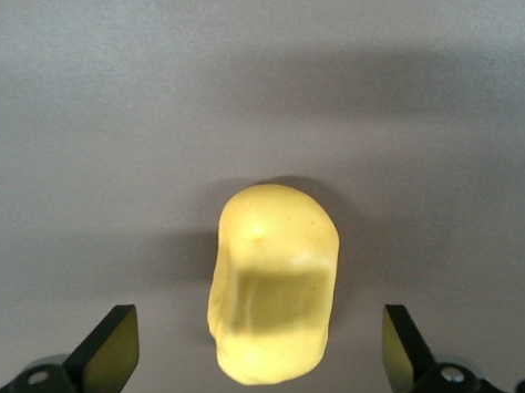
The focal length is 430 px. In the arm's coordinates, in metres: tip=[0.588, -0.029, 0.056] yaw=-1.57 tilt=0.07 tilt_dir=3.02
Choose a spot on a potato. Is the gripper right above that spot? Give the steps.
Potato: pixel (274, 289)
Going straight down, the gripper lands at: (261, 328)
Gap right in the picture ≈ 0.006 m
Gap up in the picture ≈ 0.017 m
Picture right, in the arm's axes = (cos(yaw), sin(yaw)) = (cos(-1.57), sin(-1.57)) = (0.001, -1.000)
Picture up, in the arm's axes = (-sin(yaw), cos(yaw)) = (1.000, 0.001)
Move = gap right × picture right + gap up × picture up = 0.006 × (0.001, -1.000) + 0.017 × (1.000, 0.001) = (0.017, -0.006) m
Target = tip + move = (0.588, -0.029) + (0.017, -0.006) = (0.605, -0.035) m
Length of the move = √(0.017² + (-0.006)²) = 0.018 m
Lined up (within 0.02 m)? 0.018 < 0.02, so yes
